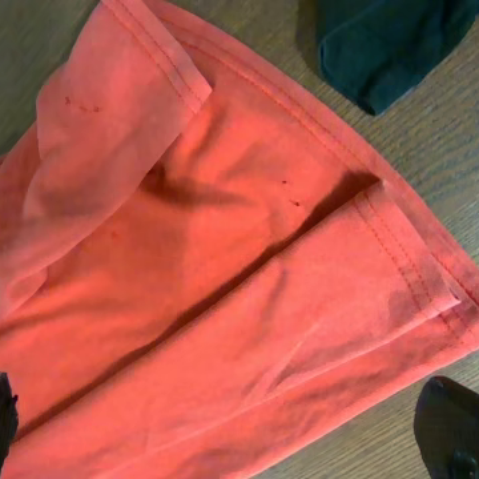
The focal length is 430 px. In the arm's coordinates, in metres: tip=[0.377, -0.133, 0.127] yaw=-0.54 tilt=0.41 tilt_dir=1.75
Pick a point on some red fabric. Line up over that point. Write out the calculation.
Red fabric: at (209, 281)
Where the gripper would land: (288, 277)
Offset right in the image ≈ -0.042 m
Offset up in the image ≈ -0.005 m
Image right, in the arm's axes = (cos(yaw), sin(yaw)) = (cos(-0.54), sin(-0.54)) = (0.858, -0.514)
Image up, in the arm's axes = (-sin(yaw), cos(yaw)) = (0.514, 0.858)
Move = offset right × image right + offset up × image up = -0.042 × (0.858, -0.514) + (-0.005) × (0.514, 0.858) = (-0.039, 0.017) m
Target = tip + move = (0.377, -0.133) + (-0.039, 0.017) = (0.338, -0.116) m
Length of the move = √((-0.039)² + 0.017²) = 0.043 m
Lined up to begin with (within 0.02 m)? 0.043 ≥ 0.02, so no
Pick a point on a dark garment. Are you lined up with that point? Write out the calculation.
Dark garment: at (386, 39)
Where the gripper would land: (288, 277)
Offset right in the image ≈ 0.041 m
Offset up in the image ≈ 0.111 m
Image right, in the arm's axes = (cos(yaw), sin(yaw)) = (cos(-0.54), sin(-0.54)) = (0.858, -0.514)
Image up, in the arm's axes = (-sin(yaw), cos(yaw)) = (0.514, 0.858)
Move = offset right × image right + offset up × image up = 0.041 × (0.858, -0.514) + 0.111 × (0.514, 0.858) = (0.092, 0.074) m
Target = tip + move = (0.377, -0.133) + (0.092, 0.074) = (0.469, -0.059) m
Length of the move = √(0.092² + 0.074²) = 0.118 m
Lined up (within 0.02 m)? 0.118 ≥ 0.02, so no
